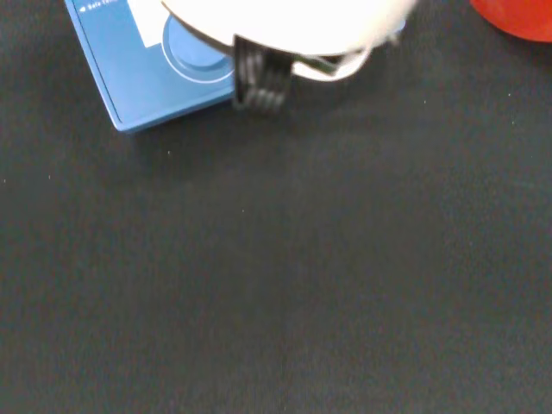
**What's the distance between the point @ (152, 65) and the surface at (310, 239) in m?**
~0.120 m

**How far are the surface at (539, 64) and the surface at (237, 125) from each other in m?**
~0.169 m

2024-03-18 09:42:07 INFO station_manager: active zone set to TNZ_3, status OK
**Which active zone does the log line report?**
The active zone is TNZ_3.

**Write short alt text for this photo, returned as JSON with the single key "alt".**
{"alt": "Dark speckled surface with blue, white and red objects partly visible along the top edge"}

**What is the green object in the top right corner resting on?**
The object in the top right corner is red, not green, and it's on the dark surface.

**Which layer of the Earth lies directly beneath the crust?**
The mantle

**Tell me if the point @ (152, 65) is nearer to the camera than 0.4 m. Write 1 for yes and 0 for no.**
1

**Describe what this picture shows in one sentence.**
A mostly empty dark surface is seen from above, with a blue flat object, a blurry white rounded object and part of a red rounded object along the top edge.

